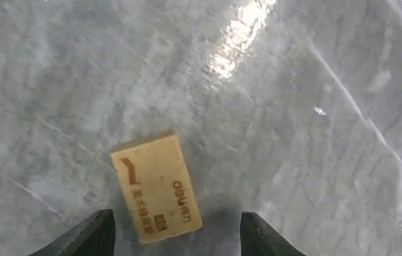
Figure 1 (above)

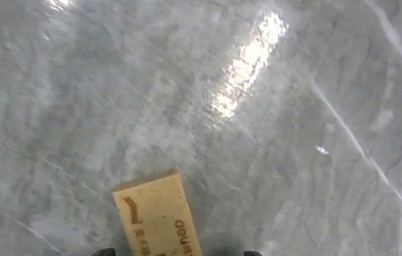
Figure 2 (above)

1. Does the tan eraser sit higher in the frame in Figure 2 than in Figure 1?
no
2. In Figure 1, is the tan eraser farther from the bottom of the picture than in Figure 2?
yes
